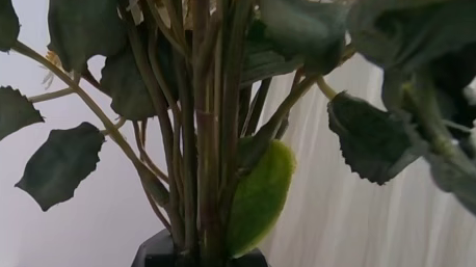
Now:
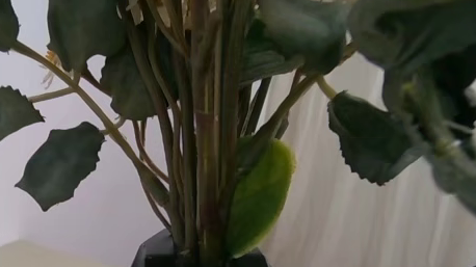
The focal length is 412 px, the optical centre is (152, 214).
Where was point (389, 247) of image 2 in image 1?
out of view
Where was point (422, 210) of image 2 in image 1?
[414, 242]
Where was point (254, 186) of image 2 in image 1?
on the gripper
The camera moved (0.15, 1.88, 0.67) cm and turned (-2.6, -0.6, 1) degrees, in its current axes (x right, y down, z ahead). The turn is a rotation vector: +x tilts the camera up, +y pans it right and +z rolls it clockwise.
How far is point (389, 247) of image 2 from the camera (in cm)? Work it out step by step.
In image 1: out of view, so can't triangulate
Depth by eye ≈ 91.9 cm
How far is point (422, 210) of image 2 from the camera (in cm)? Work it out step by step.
In image 1: (414, 242)
Lens distortion: too large to triangulate
Depth by eye ≈ 87.4 cm
